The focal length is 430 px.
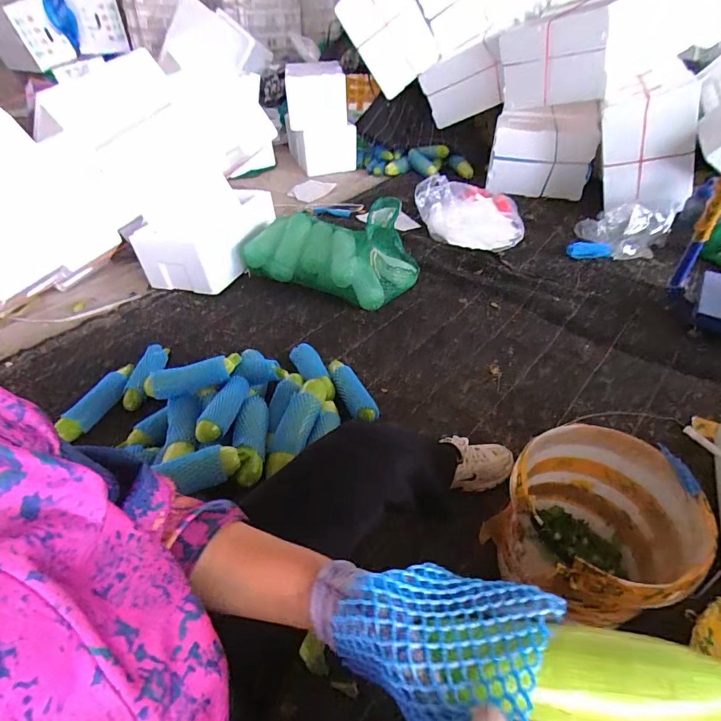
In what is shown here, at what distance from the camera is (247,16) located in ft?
7.07

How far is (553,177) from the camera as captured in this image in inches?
71.98

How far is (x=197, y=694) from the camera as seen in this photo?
0.25 metres

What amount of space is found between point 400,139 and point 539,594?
216.6 cm

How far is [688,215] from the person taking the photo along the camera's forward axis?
153.7 cm

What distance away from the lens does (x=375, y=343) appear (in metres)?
1.20

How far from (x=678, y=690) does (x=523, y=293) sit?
1221 mm

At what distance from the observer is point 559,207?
1778 millimetres

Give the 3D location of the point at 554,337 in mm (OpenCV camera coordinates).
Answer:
(555, -66, 1219)

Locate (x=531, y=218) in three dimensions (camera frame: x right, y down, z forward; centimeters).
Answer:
(69.4, -57.4, 172.2)

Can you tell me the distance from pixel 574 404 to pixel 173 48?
2384 mm

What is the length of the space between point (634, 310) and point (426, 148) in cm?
128.0

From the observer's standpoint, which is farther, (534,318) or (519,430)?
(534,318)

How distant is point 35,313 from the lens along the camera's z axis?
131.6cm

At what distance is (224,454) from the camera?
807mm

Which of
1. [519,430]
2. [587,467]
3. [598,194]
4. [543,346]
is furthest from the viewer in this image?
[598,194]

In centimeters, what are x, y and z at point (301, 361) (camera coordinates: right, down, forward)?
(-15.6, 0.2, 112.0)

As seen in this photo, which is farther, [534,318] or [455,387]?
[534,318]

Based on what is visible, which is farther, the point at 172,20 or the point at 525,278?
the point at 172,20

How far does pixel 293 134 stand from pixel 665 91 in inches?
60.33

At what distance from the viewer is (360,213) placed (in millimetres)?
1740

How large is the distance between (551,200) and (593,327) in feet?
2.85

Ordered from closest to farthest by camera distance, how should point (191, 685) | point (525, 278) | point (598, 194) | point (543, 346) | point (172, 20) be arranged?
point (191, 685) < point (543, 346) < point (525, 278) < point (598, 194) < point (172, 20)
